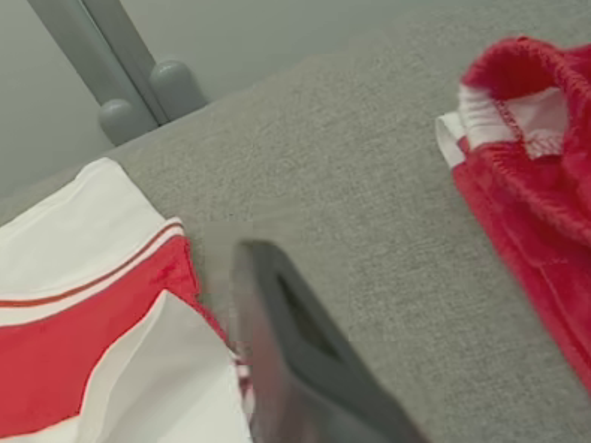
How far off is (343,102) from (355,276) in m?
0.107

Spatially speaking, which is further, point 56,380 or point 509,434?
point 56,380

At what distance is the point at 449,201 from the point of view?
26.6cm

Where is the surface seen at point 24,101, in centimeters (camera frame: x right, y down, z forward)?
(-24.8, -11.5, 66.1)

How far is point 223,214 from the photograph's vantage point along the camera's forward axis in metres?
0.303

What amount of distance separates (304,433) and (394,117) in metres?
0.239

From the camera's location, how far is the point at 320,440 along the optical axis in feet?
0.264

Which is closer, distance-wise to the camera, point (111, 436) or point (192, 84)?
point (111, 436)

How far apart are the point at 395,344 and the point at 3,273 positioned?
0.605 feet

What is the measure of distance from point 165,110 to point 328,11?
16.7 centimetres

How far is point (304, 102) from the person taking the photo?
0.351m

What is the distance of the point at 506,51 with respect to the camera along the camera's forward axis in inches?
9.14

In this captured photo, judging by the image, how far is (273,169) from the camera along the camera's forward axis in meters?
0.313

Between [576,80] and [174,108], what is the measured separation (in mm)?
514

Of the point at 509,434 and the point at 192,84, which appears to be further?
the point at 192,84

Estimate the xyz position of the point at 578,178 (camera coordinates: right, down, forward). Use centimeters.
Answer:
(7.1, -1.1, 22.4)

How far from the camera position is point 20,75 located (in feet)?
2.111

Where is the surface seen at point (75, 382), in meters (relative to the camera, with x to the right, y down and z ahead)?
(-0.075, 0.057, 0.251)

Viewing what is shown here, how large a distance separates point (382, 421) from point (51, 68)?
0.627 m

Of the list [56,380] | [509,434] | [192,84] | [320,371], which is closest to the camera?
[320,371]

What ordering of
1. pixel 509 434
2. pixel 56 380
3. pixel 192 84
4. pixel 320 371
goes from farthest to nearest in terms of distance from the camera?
1. pixel 192 84
2. pixel 56 380
3. pixel 509 434
4. pixel 320 371

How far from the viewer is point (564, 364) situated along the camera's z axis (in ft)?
0.700

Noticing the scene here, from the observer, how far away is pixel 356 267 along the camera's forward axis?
0.258m
